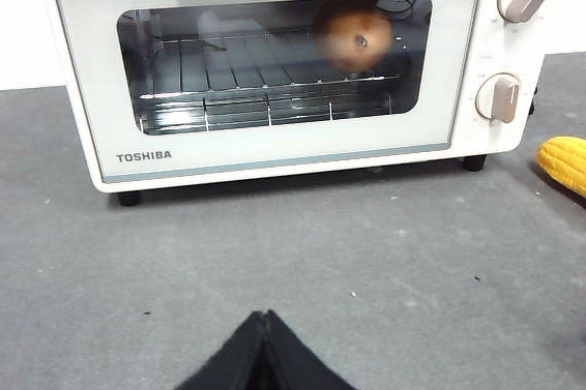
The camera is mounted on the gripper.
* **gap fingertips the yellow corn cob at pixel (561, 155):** 38.6cm
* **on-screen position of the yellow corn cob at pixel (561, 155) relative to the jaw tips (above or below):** above
